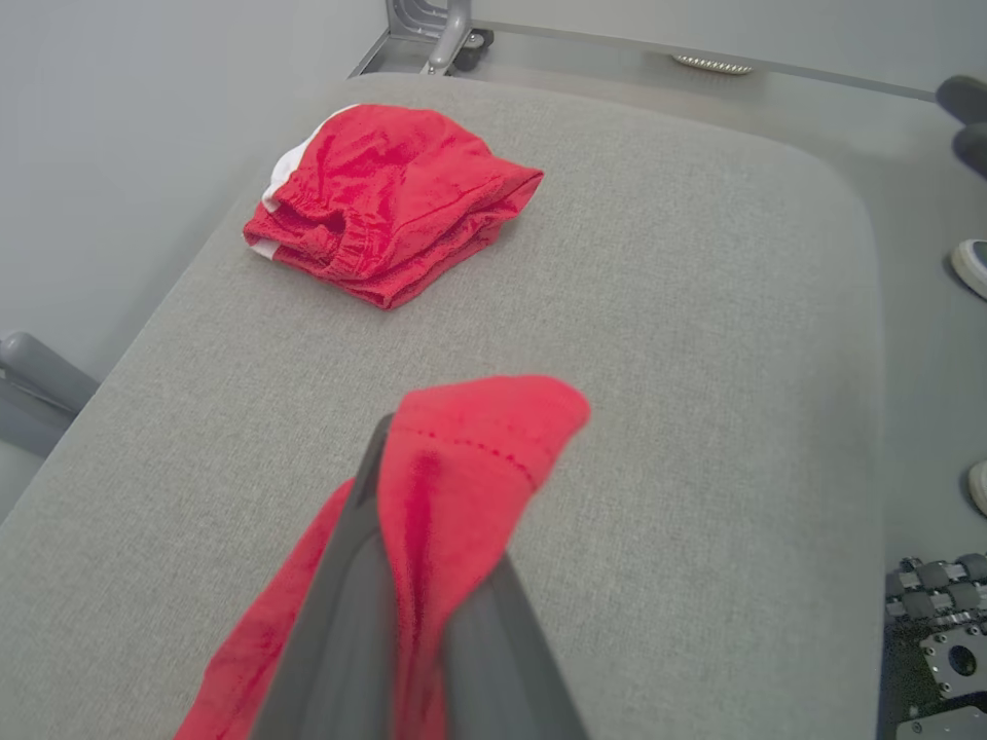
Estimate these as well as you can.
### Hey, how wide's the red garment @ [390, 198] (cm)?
16.6 cm

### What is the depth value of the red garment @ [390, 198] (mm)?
351 mm

